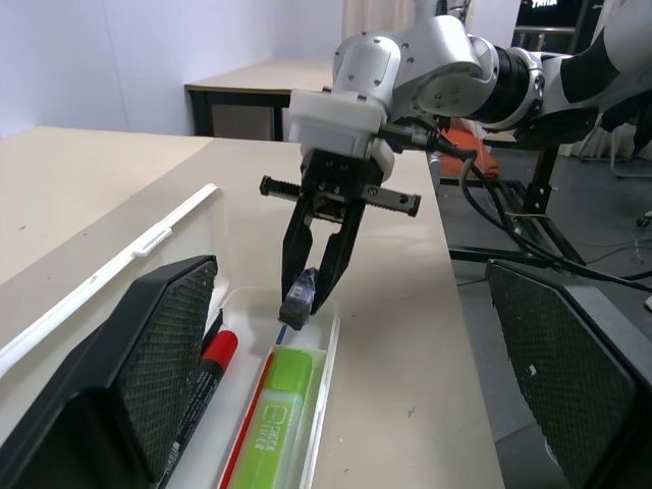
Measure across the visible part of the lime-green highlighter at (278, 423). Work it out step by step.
Physical size ≈ 2.5 cm
Edges: (253, 415), (297, 430)
Size in pixels = sqrt((297 - 253)^2 + (430 - 415)^2) = 46 px
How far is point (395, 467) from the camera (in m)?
0.20
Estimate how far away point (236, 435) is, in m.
0.22
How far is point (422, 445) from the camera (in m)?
0.21
